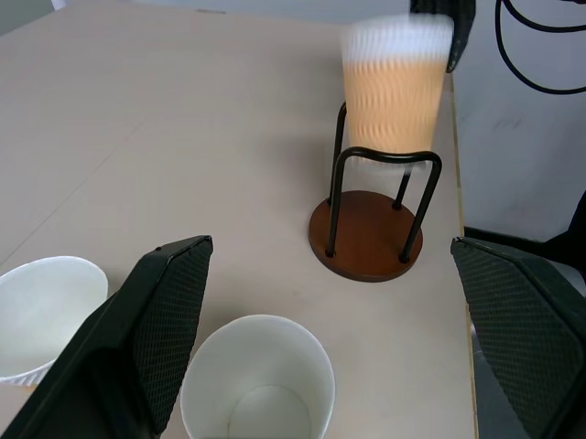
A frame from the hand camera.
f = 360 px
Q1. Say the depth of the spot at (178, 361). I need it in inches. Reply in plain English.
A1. The spot at (178, 361) sits about 3.2in away.

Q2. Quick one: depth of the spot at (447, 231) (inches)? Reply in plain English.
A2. Approximately 13.5in.

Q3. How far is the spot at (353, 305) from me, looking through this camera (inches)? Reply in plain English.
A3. Somewhere near 11.6in.

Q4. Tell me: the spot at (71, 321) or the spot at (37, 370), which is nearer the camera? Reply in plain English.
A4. Should be the spot at (37, 370).

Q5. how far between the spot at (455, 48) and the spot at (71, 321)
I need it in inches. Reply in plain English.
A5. roughly 12.9in

